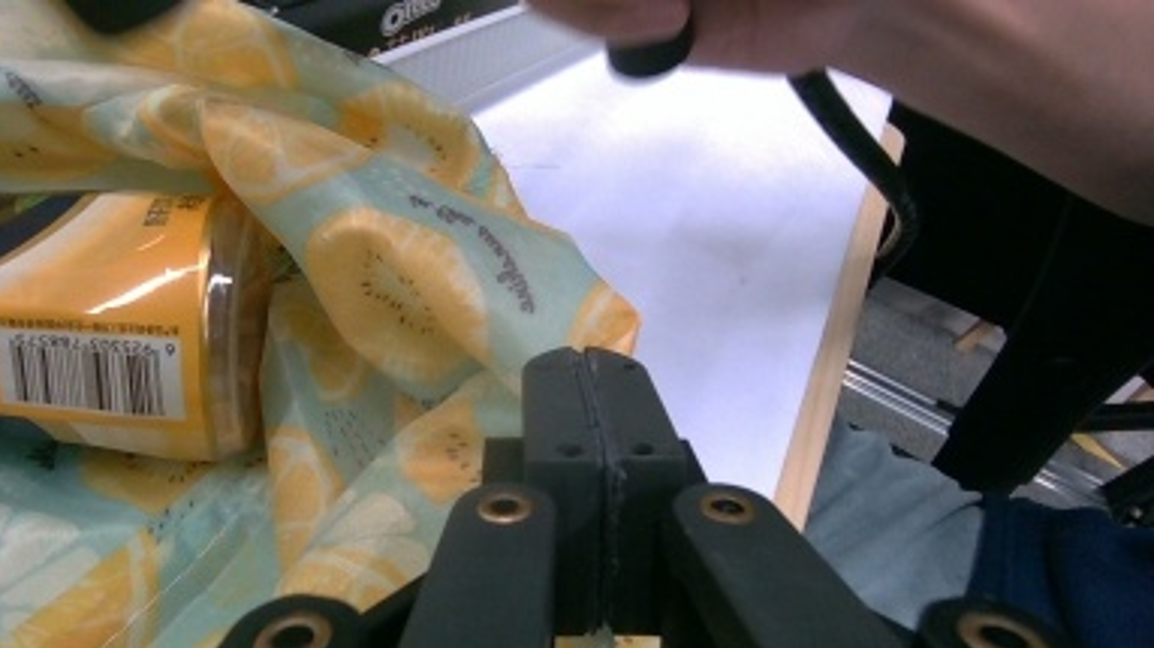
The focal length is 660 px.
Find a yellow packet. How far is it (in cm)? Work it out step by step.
Pixel: (73, 308)
Endpoints: (65, 439), (74, 198)
Span in pixels = √((74 − 65)² + (439 − 198)²) = 241 px
True span ≈ 4.9 cm
Distance = focal length × true span / span in pixels = 660 × 4.9 / 241 = 13.4 cm
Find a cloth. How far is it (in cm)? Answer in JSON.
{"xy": [76, 562], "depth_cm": 13.6}
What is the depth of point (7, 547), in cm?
13.4
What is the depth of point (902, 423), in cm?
124.9
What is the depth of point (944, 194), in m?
1.298
